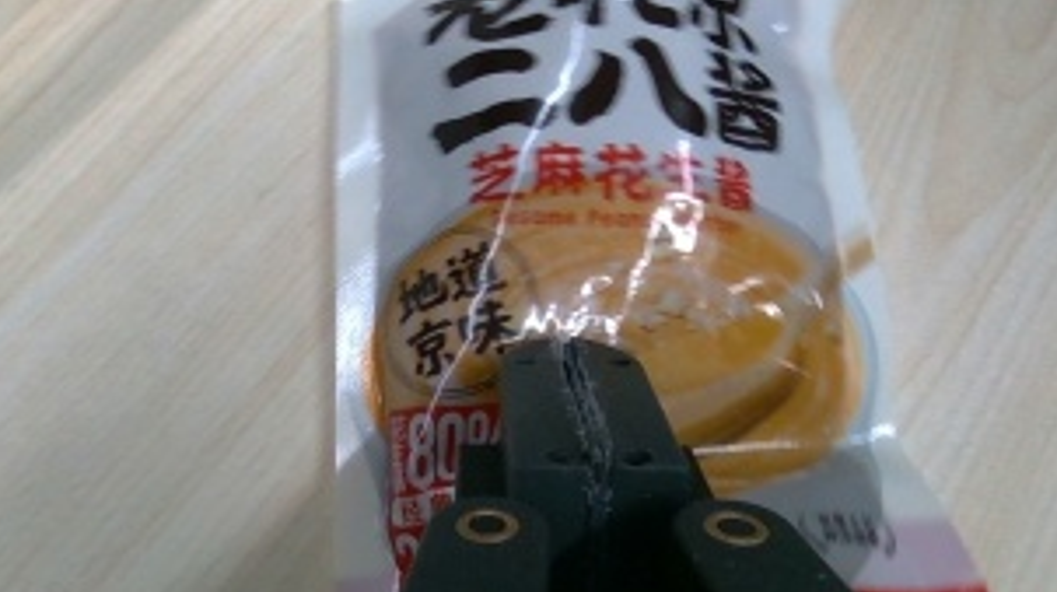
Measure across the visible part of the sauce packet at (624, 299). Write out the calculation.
Physical span ≈ 9.6 cm
Edge pixels: (337, 299), (883, 299)
Span in pixels = 883 − 337 = 546 px
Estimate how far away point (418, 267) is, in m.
0.114
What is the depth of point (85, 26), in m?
0.125
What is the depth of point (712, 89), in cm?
11.9
